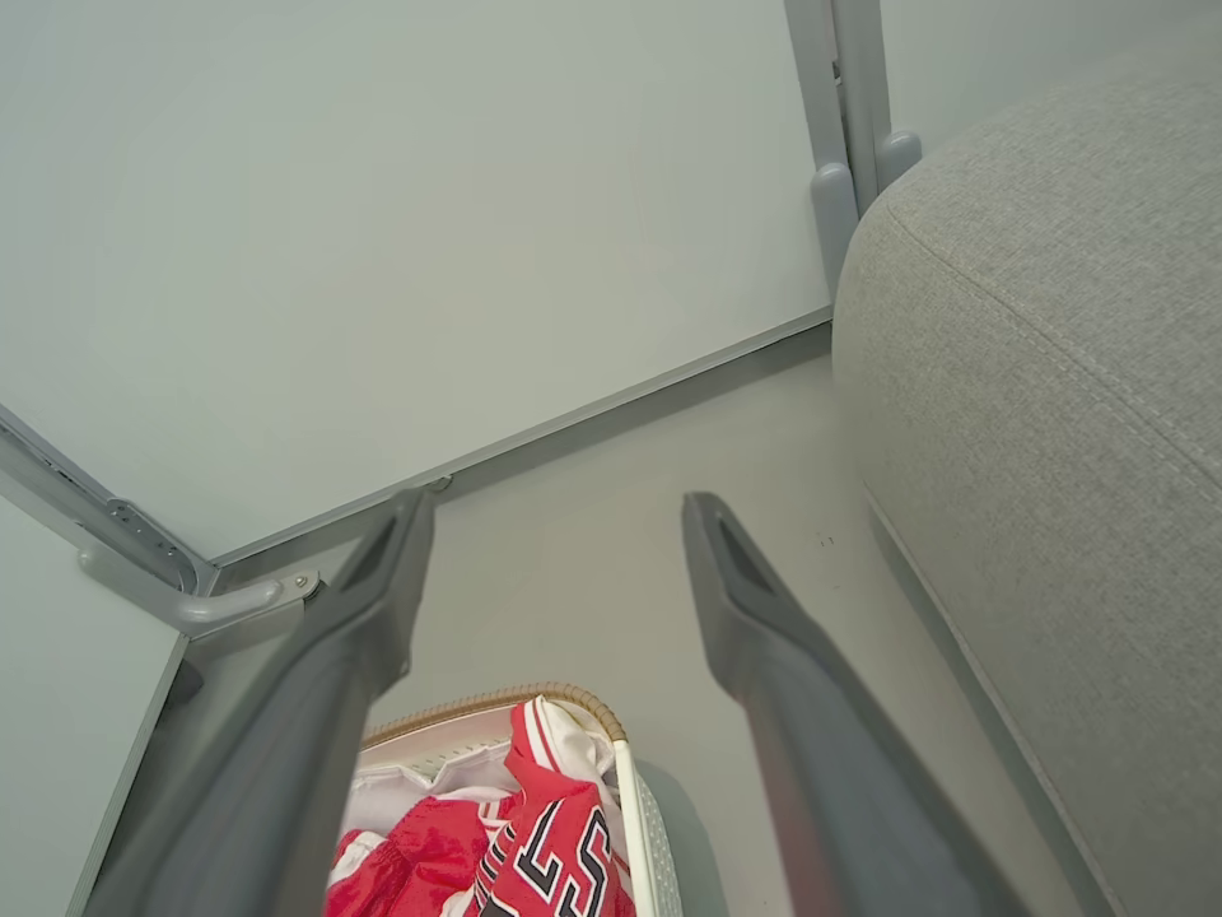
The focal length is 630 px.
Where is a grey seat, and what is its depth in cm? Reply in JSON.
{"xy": [1091, 310], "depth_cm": 24.1}
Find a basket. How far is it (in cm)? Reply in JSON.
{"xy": [458, 727], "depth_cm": 48.3}
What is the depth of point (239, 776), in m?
0.061
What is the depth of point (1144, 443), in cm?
21.0
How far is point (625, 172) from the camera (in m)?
0.611
